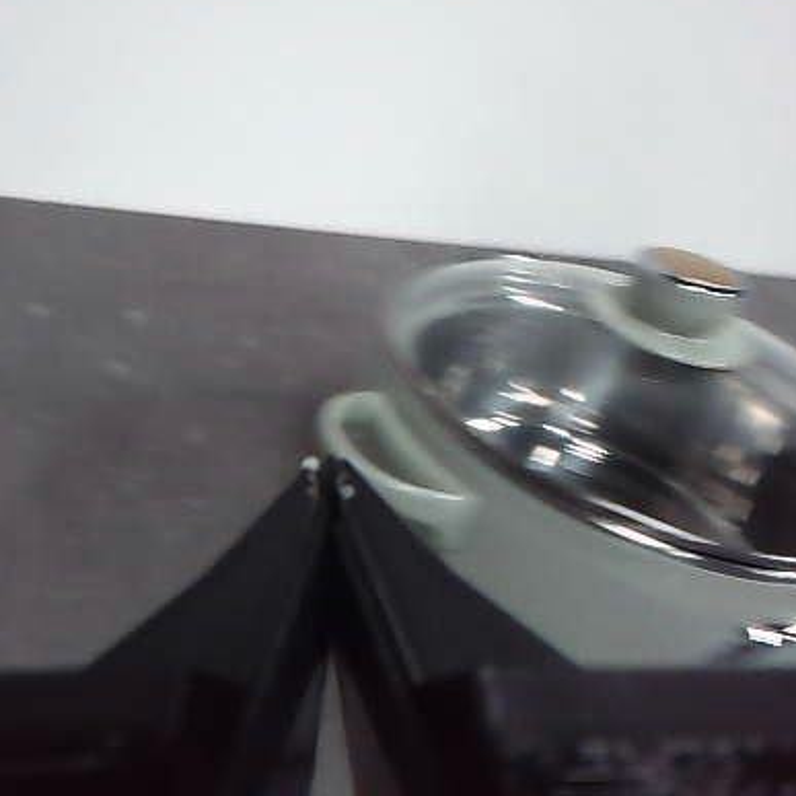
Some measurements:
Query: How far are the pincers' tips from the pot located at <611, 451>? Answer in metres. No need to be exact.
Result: About 0.41 m straight-line.
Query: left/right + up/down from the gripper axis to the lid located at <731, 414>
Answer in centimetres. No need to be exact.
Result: It's 21 cm right and 15 cm down in the gripper's frame.
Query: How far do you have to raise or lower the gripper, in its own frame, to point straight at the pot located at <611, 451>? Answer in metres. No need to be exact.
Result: In the gripper frame, the vertical correction needed to align with the pot located at <611, 451> is 0.18 m down.
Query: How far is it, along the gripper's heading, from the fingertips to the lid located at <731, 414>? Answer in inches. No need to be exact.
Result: Around 12 in to go.
